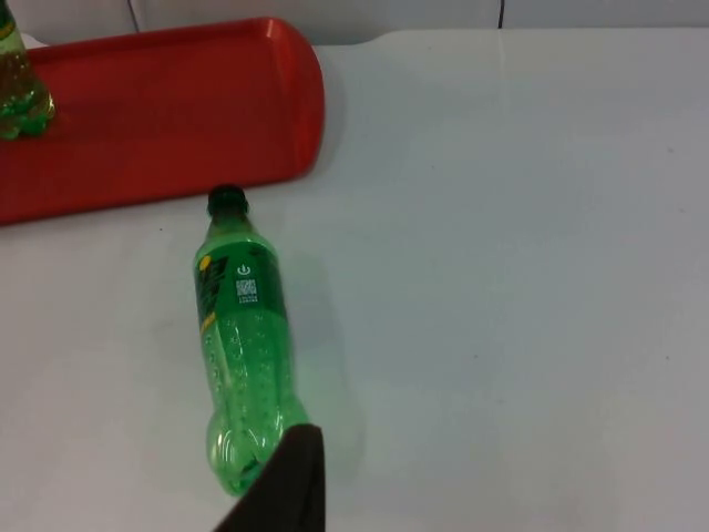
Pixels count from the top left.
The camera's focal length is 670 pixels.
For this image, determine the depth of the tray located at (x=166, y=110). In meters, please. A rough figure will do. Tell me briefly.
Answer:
The depth of the tray located at (x=166, y=110) is 0.65 m.
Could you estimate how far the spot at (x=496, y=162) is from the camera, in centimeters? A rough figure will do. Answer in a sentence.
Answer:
Relative to the camera, the spot at (x=496, y=162) sits at a depth of 59 cm.
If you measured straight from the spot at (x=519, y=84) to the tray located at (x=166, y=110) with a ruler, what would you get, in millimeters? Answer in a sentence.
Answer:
Measured point to point, the spot at (x=519, y=84) and the tray located at (x=166, y=110) are 339 mm apart.
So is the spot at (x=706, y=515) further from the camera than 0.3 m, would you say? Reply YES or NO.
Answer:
YES
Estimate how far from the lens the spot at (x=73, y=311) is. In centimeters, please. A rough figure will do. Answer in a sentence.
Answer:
The spot at (x=73, y=311) has a depth from the camera of 51 cm.
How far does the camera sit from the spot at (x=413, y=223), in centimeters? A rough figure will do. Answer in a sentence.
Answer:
Measured from the camera, the spot at (x=413, y=223) is 55 cm away.
